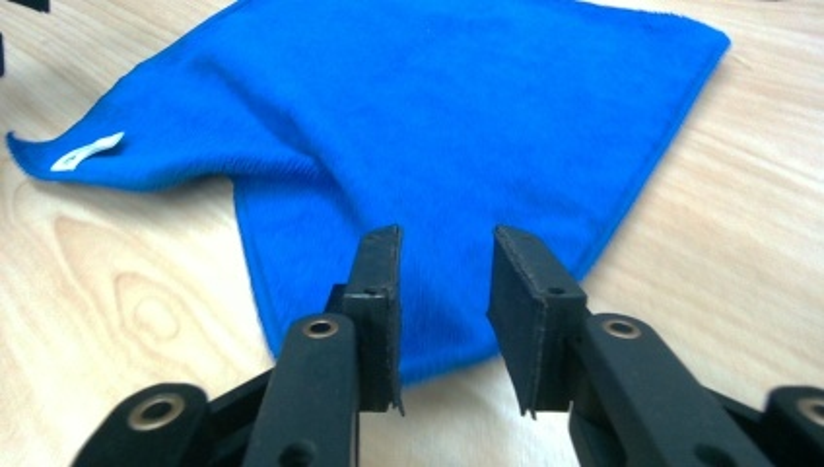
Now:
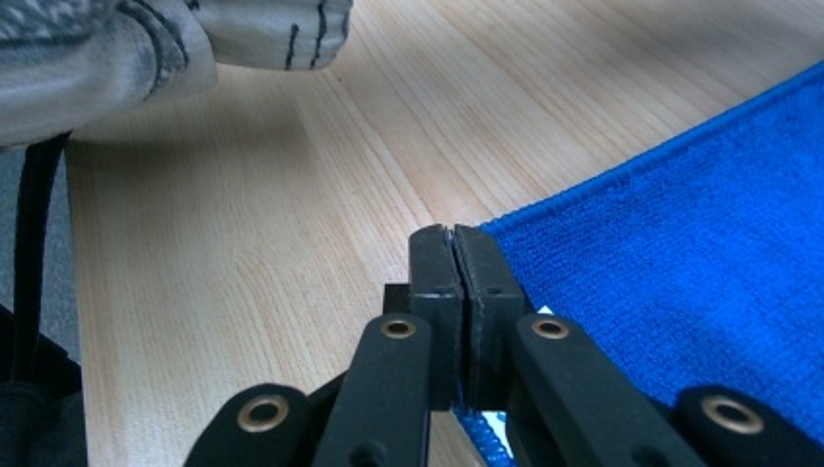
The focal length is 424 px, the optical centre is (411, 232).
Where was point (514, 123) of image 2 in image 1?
[38, 91]
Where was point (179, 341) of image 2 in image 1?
out of view
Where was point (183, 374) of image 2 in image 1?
out of view
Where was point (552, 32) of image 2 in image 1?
[84, 35]
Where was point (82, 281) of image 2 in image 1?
out of view
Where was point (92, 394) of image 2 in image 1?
out of view
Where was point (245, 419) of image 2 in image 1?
on the gripper
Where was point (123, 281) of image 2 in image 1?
out of view
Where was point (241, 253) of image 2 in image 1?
out of view
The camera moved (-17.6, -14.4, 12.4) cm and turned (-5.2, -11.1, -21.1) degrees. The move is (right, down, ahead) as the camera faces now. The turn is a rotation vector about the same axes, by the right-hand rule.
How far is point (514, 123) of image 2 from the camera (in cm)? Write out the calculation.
In image 1: (38, 91)
Lens distortion: small
Without the rotation = (38, 91) rotated by (5.2, 11.1, 21.1) degrees = (222, -35)
Disparity in x = 222 - 514 = -292 px
Pixels from centre = 222 - 411 = -189 px
Depth = (focal length * move right - pixels from centre * move ahead) / disparity = (424 * (-17.6) - (-189) * 12.4) / (-292) = (-7462.4 - (-2343.6)) / (-292) = -5118.8 / (-292) = 17.5 cm
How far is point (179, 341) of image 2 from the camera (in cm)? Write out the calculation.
In image 1: out of view, so can't triangulate
Depth ~ 13.0 cm
